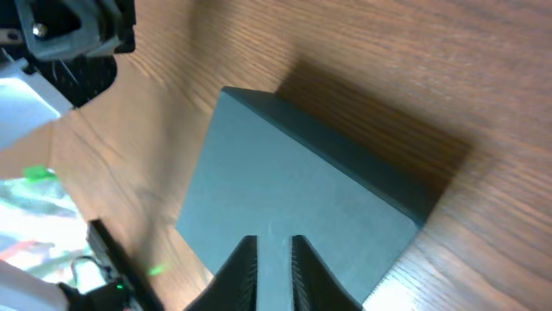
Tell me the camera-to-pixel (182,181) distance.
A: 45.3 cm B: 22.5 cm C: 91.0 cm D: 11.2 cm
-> A
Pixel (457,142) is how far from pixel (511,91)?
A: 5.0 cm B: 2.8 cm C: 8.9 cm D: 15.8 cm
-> A
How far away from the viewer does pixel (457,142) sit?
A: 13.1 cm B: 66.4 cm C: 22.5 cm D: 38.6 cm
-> C
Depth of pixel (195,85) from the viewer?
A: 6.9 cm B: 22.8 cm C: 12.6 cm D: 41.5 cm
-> D
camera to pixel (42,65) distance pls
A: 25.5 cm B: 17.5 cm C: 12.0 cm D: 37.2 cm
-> A
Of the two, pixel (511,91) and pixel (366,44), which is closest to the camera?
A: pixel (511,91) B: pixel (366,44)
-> A
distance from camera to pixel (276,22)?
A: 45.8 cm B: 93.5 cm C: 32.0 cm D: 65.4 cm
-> C
